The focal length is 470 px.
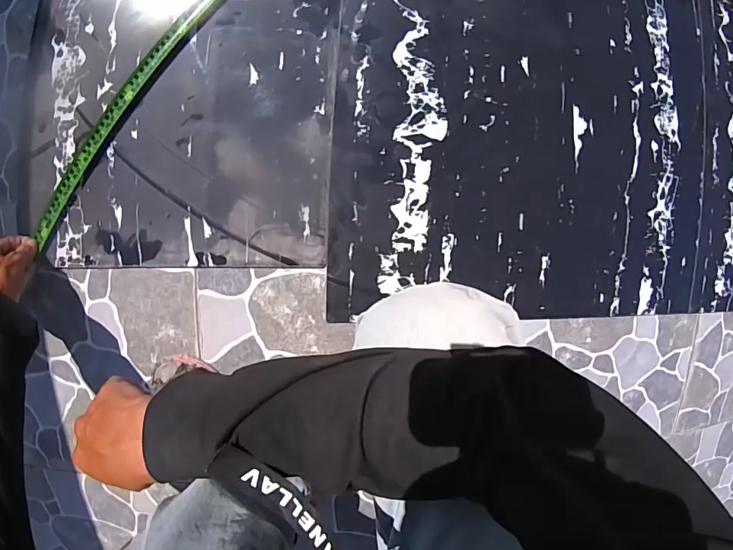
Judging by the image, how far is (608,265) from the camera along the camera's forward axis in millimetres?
624

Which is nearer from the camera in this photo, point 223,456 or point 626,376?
point 223,456

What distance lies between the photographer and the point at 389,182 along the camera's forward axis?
56.1 centimetres

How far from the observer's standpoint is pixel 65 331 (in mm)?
546

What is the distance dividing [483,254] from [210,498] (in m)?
0.428

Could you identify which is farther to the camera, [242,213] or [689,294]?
[689,294]

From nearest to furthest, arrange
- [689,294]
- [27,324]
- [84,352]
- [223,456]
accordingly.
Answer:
[223,456], [27,324], [84,352], [689,294]

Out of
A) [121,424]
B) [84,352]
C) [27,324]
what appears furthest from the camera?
[84,352]

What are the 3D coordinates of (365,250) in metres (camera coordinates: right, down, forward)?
(-0.001, -0.030, 0.572)

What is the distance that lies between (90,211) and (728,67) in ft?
3.400

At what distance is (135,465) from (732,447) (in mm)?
1120

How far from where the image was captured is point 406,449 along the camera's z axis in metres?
0.253

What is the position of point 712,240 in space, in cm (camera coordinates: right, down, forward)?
(58.8, -6.4, 64.5)

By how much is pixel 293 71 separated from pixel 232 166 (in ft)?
0.436

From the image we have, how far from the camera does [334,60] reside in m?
0.523

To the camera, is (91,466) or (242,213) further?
(242,213)

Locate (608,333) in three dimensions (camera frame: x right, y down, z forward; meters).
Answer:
(0.369, 0.089, 0.651)

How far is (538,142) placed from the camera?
574mm

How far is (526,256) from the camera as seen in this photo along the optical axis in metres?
0.602

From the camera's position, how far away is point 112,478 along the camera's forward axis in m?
0.284

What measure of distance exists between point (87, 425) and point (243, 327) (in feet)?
0.921

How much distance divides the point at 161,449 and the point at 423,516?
0.204 m

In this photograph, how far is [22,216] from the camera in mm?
499
